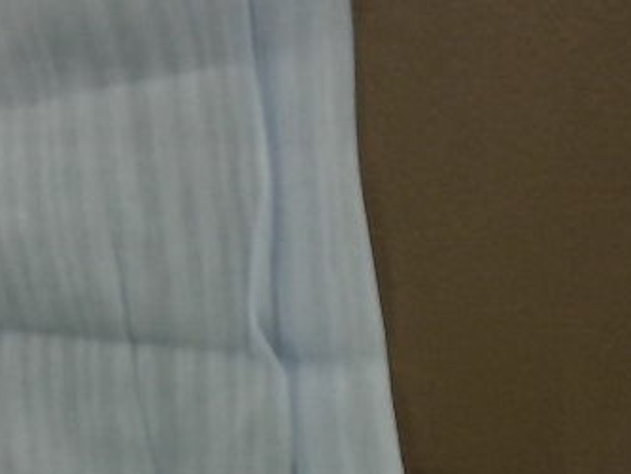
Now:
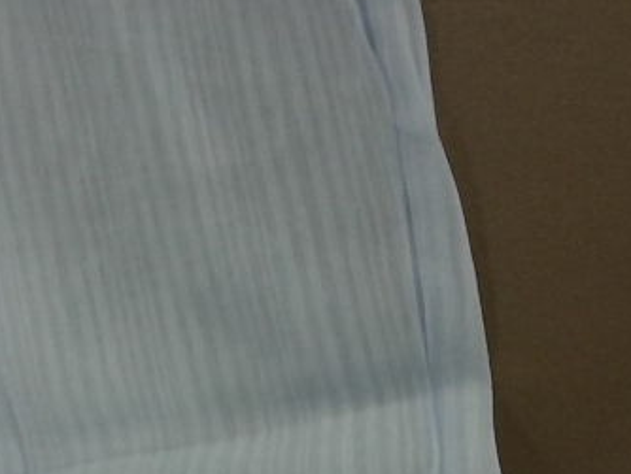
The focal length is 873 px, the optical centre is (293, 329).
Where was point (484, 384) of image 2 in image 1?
[341, 47]
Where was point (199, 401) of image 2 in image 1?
out of view
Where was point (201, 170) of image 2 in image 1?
out of view
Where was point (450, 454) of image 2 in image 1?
[281, 161]
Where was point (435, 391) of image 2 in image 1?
[262, 57]
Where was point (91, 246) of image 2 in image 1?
out of view
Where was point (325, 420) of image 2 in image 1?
[84, 100]
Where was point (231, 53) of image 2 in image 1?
out of view
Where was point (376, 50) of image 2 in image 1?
out of view
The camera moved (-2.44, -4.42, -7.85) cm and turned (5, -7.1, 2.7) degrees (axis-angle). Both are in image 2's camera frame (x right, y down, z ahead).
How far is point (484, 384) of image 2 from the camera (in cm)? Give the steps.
Match in image 1: (341, 47)
Lens distortion: small
Corrected for the turn = (341, 47) rotated by (-5, 7.1, -2.7) degrees = (437, 121)
Shift in y = 121 − 384 = -263 px
Pixels from centre = 121 − 329 = -208 px
Depth = (focal length × move down − pixels from centre × move ahead) / shift = (873 × (-4.42) − (-208) × (-7.85)) / (-263) = (-3858.66 − 1632.8) / (-263) = -5491.46 / (-263) = 20.9 cm
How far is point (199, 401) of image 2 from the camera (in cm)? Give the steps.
Match in image 1: out of view, so can't triangulate
Depth by eye ≈ 22.2 cm
